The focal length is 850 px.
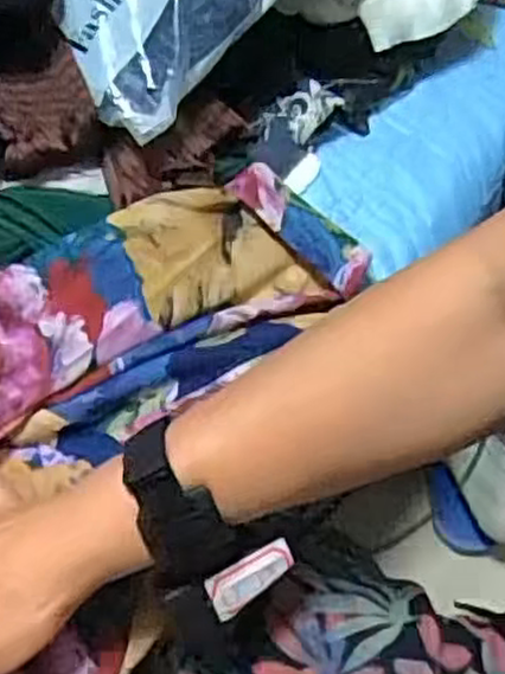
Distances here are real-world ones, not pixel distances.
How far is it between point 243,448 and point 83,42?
301 mm

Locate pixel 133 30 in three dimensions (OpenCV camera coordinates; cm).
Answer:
(-7.8, -20.2, 53.2)

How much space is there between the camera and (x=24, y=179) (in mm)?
544

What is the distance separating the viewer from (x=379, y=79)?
712mm

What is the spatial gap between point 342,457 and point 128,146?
267 millimetres

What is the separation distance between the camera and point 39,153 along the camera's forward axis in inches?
20.98

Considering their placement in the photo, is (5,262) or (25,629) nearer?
(25,629)

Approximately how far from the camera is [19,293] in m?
0.505

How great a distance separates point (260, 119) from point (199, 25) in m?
0.117

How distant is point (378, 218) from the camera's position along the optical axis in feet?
2.151

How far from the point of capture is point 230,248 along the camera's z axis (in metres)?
0.568

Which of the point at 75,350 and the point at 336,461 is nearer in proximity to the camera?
the point at 336,461

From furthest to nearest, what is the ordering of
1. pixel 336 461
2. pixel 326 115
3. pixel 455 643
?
1. pixel 326 115
2. pixel 455 643
3. pixel 336 461

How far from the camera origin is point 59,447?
51.7 cm

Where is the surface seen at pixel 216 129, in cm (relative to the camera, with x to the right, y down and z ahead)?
(-2.5, -14.5, 57.8)

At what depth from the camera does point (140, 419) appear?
52.2 centimetres

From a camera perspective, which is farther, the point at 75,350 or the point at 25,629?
the point at 75,350

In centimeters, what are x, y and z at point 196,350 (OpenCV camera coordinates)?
(-3.6, 0.6, 53.5)

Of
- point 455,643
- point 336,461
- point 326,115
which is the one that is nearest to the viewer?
point 336,461

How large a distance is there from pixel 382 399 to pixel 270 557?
103 mm

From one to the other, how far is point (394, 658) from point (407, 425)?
0.155 meters

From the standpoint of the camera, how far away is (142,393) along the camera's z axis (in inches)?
20.73
